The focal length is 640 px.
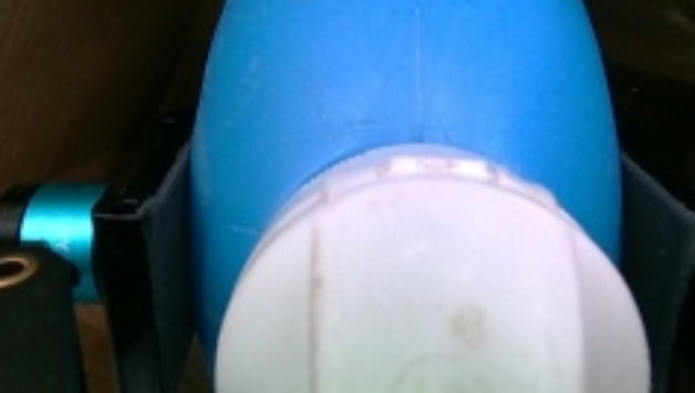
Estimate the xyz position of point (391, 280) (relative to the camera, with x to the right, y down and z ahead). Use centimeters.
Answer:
(0.4, 0.7, 5.7)

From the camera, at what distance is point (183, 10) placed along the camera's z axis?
19.8 centimetres

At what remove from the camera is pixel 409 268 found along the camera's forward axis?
0.057 m

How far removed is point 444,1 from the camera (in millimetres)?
74

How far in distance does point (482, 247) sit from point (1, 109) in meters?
0.095

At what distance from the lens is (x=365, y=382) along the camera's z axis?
5.5 centimetres

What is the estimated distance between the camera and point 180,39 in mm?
209

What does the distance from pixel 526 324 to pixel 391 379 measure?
0.012 meters

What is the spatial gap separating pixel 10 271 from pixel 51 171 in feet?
0.296

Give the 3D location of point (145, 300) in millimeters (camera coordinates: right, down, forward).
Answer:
(-25, 13, 79)

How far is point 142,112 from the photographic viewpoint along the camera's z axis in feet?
0.682

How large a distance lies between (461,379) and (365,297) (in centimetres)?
1.0

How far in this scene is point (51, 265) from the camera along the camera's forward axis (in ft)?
0.233

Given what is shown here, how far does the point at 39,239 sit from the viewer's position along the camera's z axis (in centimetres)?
7.8

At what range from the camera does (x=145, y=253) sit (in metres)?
0.076

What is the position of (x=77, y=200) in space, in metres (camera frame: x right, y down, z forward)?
(-0.034, 0.001, 0.080)
